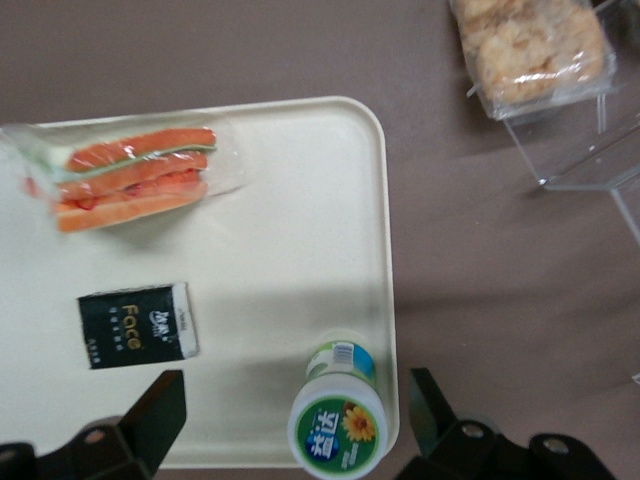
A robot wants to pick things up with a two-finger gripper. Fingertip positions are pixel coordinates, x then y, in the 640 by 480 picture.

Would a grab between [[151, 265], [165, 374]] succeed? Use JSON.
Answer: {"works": true}

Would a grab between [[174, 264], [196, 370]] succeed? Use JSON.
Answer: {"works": true}

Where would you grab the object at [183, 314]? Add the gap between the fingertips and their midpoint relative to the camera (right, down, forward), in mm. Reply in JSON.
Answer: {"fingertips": [[136, 272], [152, 369]], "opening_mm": 76, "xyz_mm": [-137, 62, 292]}

